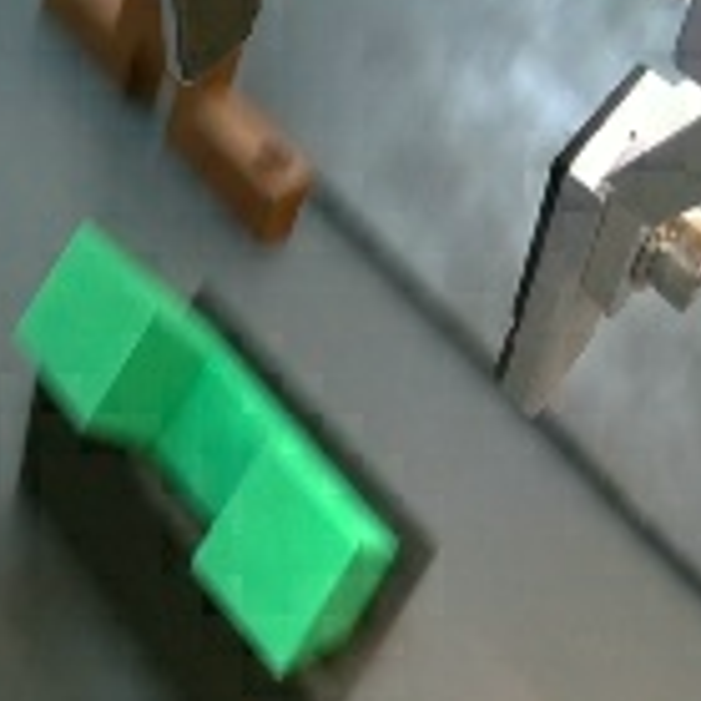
How far does the spot at <411, 622> lie from the point of view of this shot? Use metres.

0.310

How far from the camera would you say the spot at <138, 113> is? Use metres.

0.433

What's the camera depth reading for the spot at <37, 688>? Use metres.

0.233

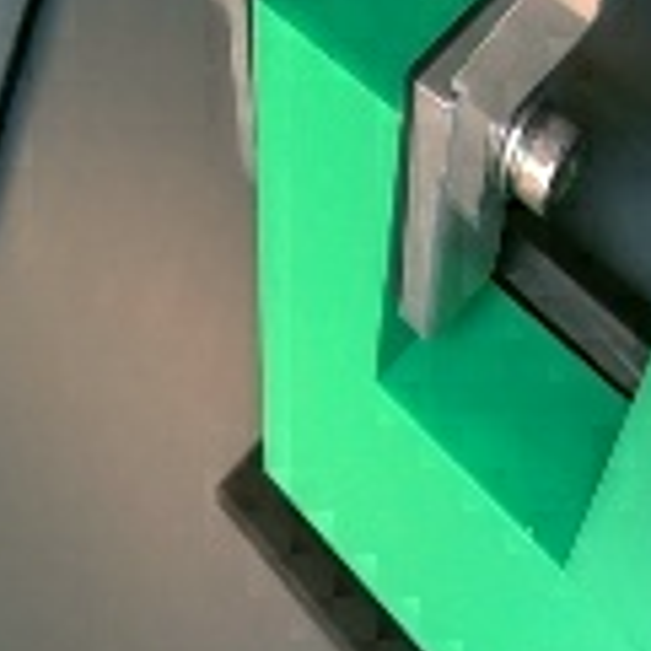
How far does the spot at <454, 578> lie from the point of view of this shot? Use metres.

0.157

How far from the camera would you say the spot at <621, 185> is? Use metres.

0.198

What's the camera depth reading for the spot at <158, 508>? Use metres.

0.273

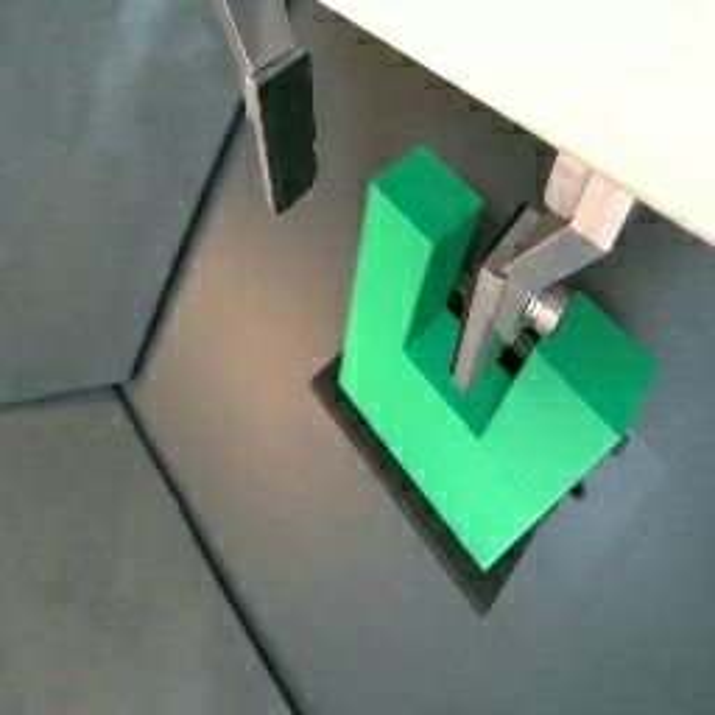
How far does the spot at <336, 236> lie from the point of view of this shot? Use metres.

0.268

How far from the camera would you say the spot at <127, 473> is? Use metres.

0.336

What's the camera depth reading for the spot at <638, 559>? Use metres.

0.198

